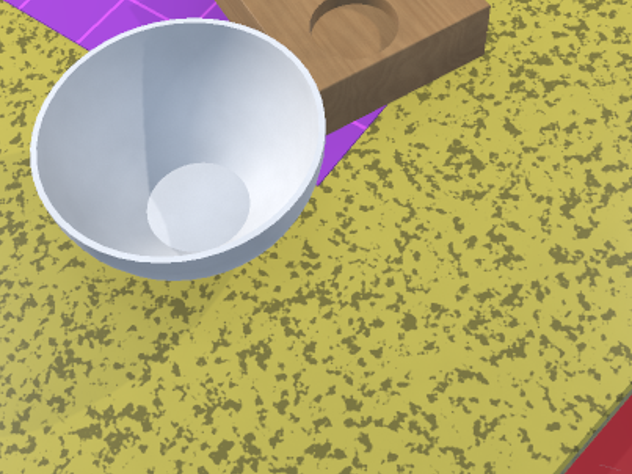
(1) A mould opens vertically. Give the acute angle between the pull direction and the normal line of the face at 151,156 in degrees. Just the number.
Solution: 42
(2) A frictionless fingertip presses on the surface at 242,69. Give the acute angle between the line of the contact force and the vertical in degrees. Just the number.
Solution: 68
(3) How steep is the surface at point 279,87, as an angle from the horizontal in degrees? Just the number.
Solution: 70
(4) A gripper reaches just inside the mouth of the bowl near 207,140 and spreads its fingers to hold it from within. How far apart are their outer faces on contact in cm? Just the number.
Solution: 14.0
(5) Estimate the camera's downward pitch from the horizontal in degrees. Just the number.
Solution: 60
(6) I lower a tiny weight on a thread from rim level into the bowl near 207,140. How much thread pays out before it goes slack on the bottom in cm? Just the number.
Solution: 7.1
